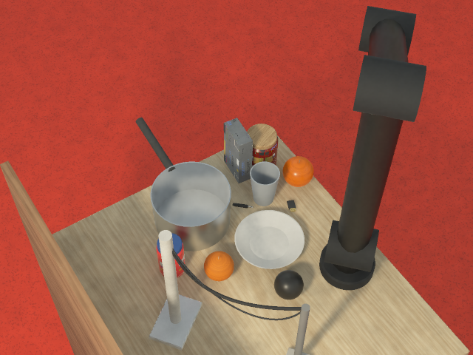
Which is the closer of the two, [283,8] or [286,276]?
[286,276]

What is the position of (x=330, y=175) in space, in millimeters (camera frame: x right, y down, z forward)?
(398, -8, 3170)

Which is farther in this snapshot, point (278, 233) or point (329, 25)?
point (329, 25)

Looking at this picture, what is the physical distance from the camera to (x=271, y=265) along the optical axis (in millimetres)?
1851

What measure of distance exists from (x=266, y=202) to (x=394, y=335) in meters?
0.468

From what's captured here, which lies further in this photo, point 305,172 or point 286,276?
point 305,172

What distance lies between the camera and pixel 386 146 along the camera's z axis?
4.686 feet

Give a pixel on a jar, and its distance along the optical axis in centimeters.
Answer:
(264, 143), 195.3 centimeters

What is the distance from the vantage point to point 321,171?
3184 mm

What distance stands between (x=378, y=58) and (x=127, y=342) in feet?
2.877

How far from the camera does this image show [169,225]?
5.959ft

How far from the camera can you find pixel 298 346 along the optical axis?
1.622 metres

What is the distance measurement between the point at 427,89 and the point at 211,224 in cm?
198.0

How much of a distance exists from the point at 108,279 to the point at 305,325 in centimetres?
54.6

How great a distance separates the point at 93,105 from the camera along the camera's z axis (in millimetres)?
3406

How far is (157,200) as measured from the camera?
1.931 metres

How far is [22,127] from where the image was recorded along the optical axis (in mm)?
3322

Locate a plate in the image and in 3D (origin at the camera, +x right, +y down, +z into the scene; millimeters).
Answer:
(269, 239), at (84, 157, 1910)

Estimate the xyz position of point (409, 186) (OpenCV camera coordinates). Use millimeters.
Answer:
(724, 36, 3140)
